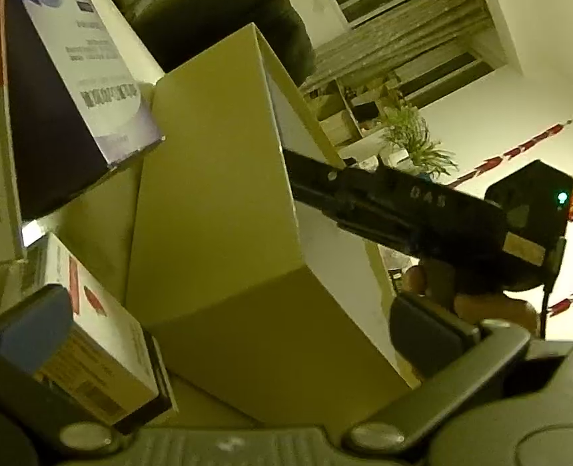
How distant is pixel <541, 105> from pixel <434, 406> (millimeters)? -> About 4034 mm
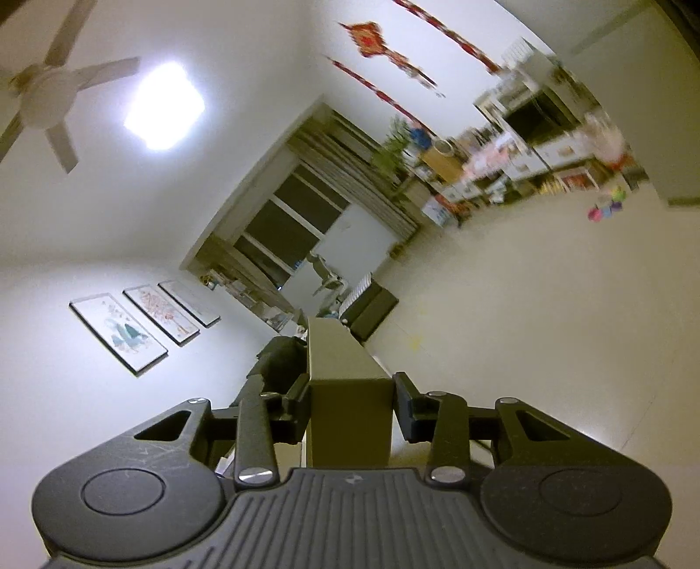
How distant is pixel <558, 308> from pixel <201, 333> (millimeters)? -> About 2833 mm
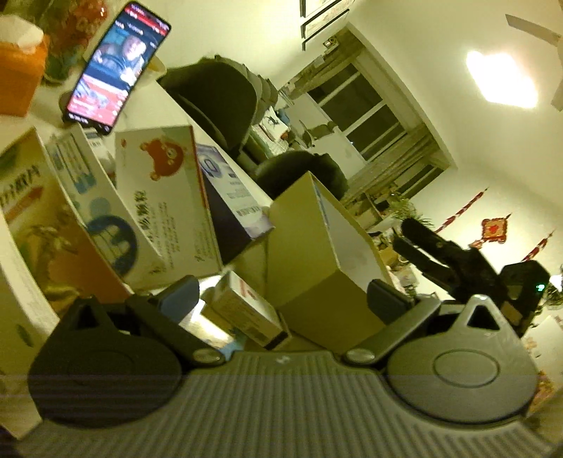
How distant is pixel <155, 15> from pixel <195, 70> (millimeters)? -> About 909 mm
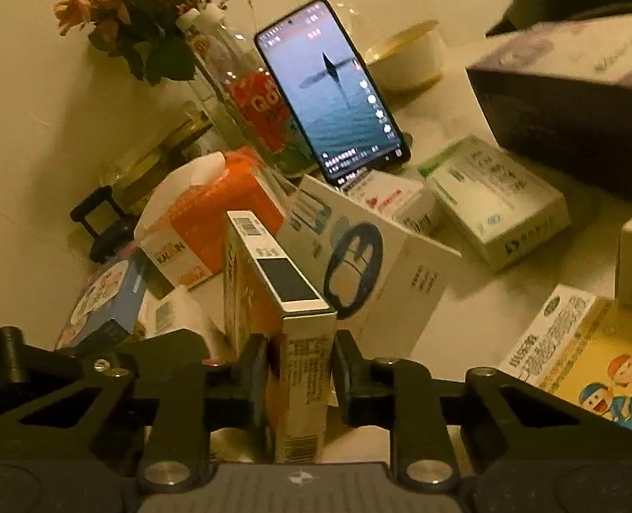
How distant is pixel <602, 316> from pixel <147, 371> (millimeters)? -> About 157 mm
